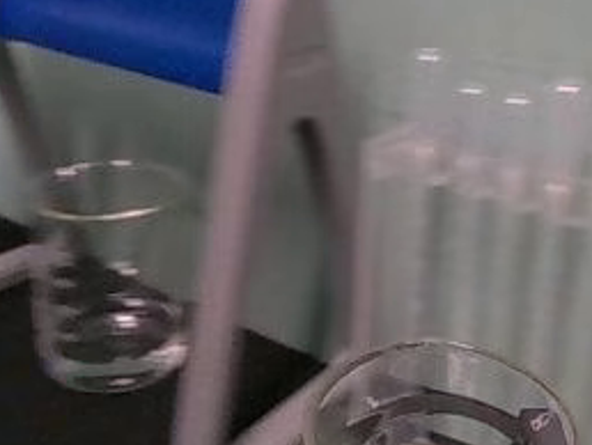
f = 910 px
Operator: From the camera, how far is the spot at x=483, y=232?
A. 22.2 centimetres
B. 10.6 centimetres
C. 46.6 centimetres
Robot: C
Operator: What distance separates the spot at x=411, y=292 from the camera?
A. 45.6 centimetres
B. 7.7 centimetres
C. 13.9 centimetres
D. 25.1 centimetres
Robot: A
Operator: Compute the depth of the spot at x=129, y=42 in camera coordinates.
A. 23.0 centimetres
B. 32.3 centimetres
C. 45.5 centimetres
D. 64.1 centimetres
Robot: C
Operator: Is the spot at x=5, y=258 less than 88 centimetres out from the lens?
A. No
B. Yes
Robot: B
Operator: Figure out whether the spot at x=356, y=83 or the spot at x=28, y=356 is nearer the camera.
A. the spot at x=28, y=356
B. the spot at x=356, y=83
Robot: B
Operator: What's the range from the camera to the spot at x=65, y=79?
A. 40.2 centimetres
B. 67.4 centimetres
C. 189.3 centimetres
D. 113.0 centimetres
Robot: B
